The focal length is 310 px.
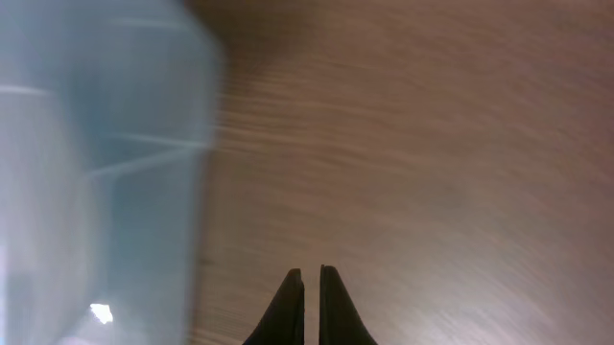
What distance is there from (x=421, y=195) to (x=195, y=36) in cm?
17.2

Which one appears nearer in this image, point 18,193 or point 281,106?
point 281,106

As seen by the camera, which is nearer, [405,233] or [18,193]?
[405,233]

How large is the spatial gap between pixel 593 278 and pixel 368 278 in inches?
4.92

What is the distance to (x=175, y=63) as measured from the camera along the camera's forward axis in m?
0.20

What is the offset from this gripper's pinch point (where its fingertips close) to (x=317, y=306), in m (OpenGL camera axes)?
(0.009, -0.053, -0.108)

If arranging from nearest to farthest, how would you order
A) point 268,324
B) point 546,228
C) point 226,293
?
point 268,324 → point 546,228 → point 226,293

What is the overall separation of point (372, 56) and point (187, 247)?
17.3cm

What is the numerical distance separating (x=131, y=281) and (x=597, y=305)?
29.5 cm

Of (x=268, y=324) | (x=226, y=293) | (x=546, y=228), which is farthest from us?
(x=226, y=293)

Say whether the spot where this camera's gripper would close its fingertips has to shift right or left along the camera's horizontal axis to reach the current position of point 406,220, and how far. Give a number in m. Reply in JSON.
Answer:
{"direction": "right", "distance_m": 0.062}

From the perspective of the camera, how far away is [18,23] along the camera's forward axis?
215 millimetres

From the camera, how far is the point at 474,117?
0.18 metres

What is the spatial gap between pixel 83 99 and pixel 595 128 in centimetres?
31.6

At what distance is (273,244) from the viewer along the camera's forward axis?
0.20 m

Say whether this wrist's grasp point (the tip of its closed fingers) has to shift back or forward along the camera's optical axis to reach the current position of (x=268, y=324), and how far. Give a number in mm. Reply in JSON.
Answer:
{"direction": "back", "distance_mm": 32}

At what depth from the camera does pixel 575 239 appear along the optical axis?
175 millimetres

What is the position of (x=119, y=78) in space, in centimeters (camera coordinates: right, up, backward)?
(-12.4, 6.3, -20.7)

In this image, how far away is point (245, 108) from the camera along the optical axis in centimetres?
19.8

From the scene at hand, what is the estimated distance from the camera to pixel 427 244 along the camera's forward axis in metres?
0.19

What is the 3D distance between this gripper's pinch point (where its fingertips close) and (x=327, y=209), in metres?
0.10

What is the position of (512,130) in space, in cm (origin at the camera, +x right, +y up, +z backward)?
(11.8, 2.3, -17.4)

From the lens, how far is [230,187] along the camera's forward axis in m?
0.20

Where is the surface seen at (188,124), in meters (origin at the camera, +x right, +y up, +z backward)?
(-0.075, 0.031, -0.202)

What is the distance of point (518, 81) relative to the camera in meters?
0.17

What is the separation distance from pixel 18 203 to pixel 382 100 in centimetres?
27.2

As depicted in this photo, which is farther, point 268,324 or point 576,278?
point 576,278
